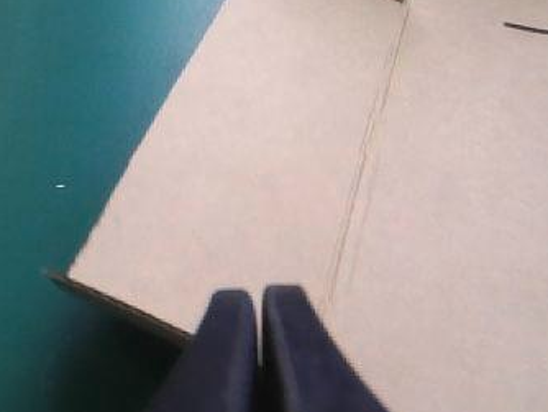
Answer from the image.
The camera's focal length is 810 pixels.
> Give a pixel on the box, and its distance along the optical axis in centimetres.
(520, 225), 33.8cm
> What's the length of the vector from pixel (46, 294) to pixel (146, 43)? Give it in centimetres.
Around 19.5cm
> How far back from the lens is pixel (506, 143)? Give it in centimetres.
Around 36.6cm
